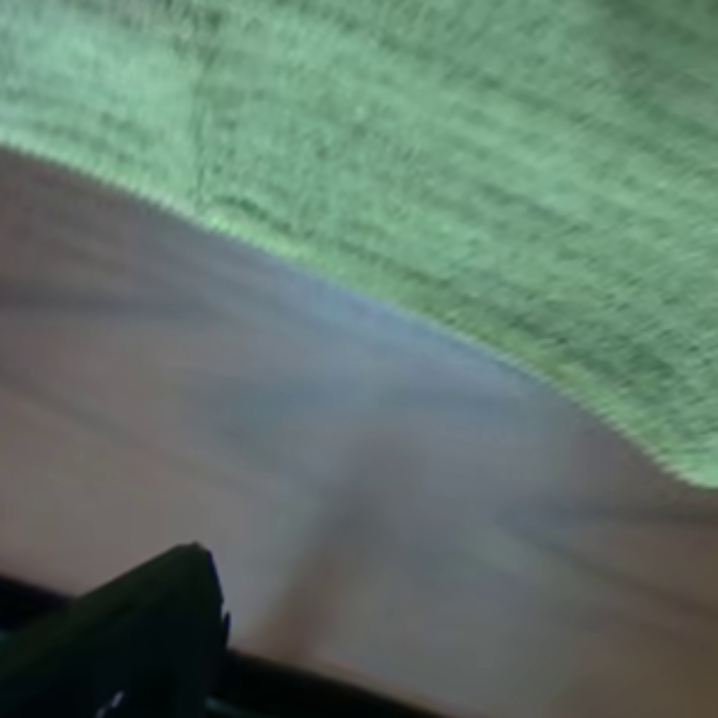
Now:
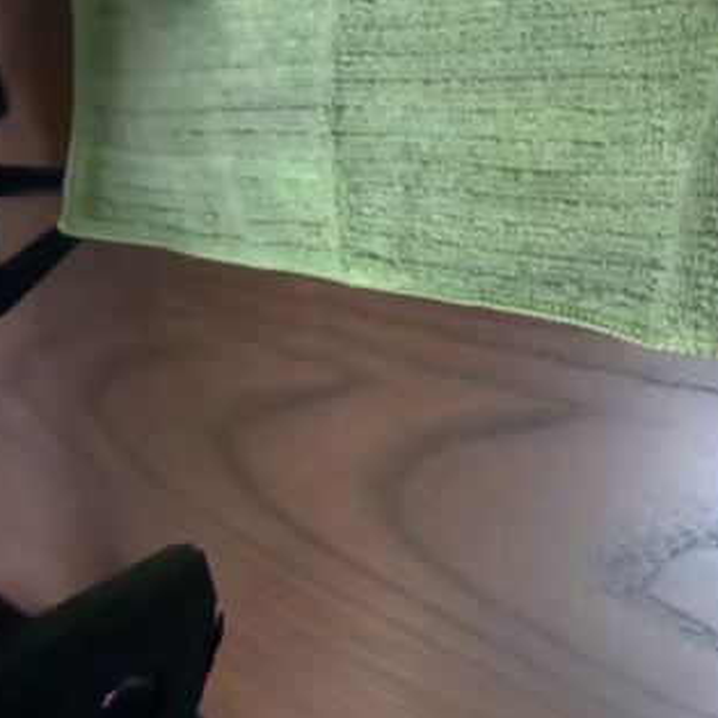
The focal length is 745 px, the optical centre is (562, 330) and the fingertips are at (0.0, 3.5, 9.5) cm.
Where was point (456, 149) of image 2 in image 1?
[414, 139]
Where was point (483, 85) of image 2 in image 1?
[481, 86]
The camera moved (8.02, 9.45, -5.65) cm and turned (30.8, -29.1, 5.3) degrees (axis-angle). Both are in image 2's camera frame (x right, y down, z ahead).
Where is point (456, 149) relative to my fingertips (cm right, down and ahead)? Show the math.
Match in image 1: (414, 139)
Lens distortion: small
With the camera's turn undone = (414, 139) rotated by (-30.8, 29.1, -5.3) degrees = (814, 555)
Shift in y = 555 − 149 = 406 px
Pixels from centre = 555 − 330 = 225 px
Depth = (focal length × move down − pixels from centre × move ahead) ÷ shift = (745 × 9.45 − 225 × (-5.65)) ÷ 406 = (7040.25 − (-1271.25)) ÷ 406 = 8311.5 ÷ 406 = 20.5 cm
Right of the camera = (x − centre x) × depth ÷ focal length = (456 − 562) × 20.5 ÷ 745 = -2.9 cm
Down from the camera = (y − centre y) × depth ÷ focal length = (149 − 330) × 20.5 ÷ 745 = -5.0 cm
Offset = (right, down, depth) − fingertips = (-2.9, -5.0, 20.5) − (0.0, 3.5, 9.5) = (-2.9, -8.5, 11.0) cm
Is that point where the fingertips would close? no
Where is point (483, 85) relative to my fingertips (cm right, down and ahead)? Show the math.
Match in image 1: (481, 86)
Lens distortion: small
With the camera's turn undone = (481, 86) rotated by (-30.8, 29.1, -5.3) degrees = (879, 493)
Shift in y = 493 − 85 = 408 px
Pixels from centre = 493 − 330 = 163 px
Depth = (focal length × move down − pixels from centre × move ahead) ÷ shift = (745 × 9.45 − 163 × (-5.65)) ÷ 408 = (7040.25 − (-920.95)) ÷ 408 = 7961.2 ÷ 408 = 19.5 cm
Right of the camera = (x − centre x) × depth ÷ focal length = (483 − 562) × 19.5 ÷ 745 = -2.1 cm
Down from the camera = (y − centre y) × depth ÷ focal length = (85 − 330) × 19.5 ÷ 745 = -6.4 cm
Offset = (right, down, depth) − fingertips = (-2.1, -6.4, 19.5) − (0.0, 3.5, 9.5) = (-2.1, -9.9, 10.0) cm
Is that point where the fingertips would close? no
